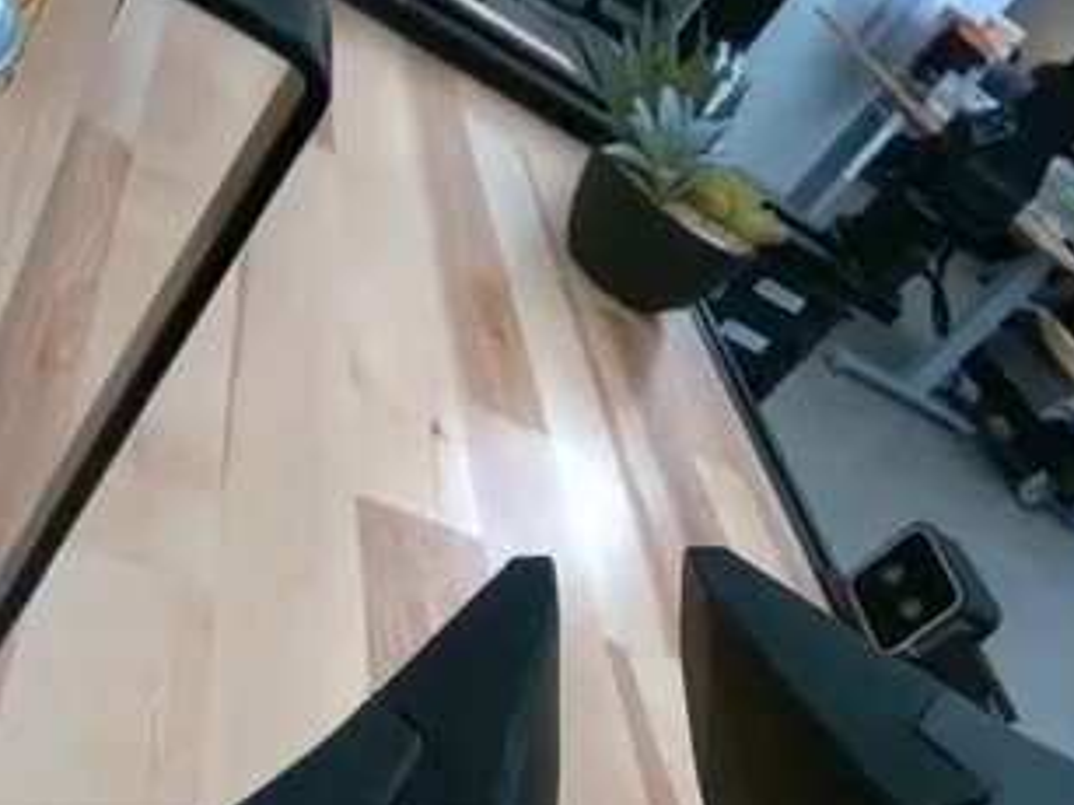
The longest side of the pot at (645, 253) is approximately 0.09 m.
